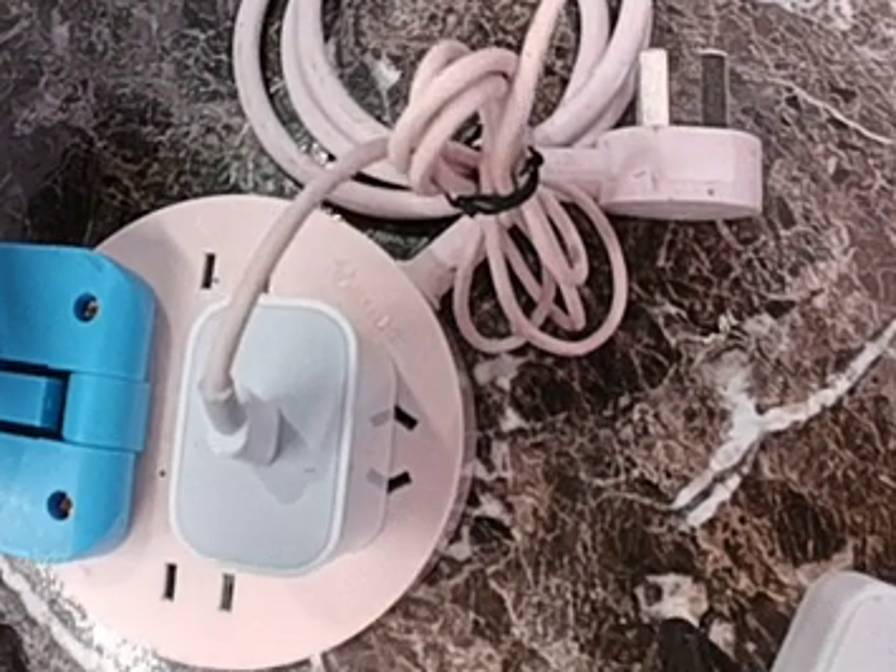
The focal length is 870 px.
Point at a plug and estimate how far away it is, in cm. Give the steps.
Location: (281, 468)
Edges: (269, 572), (298, 298)
Apparent span = √((298 − 269)² + (572 − 298)²) = 276 px
Actual span ≈ 4.2 cm
Distance = focal length × actual span / apparent span = 870 × 4.2 / 276 = 13.2 cm
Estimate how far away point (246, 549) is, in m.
0.123
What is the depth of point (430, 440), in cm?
16.3
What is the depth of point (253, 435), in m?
0.121
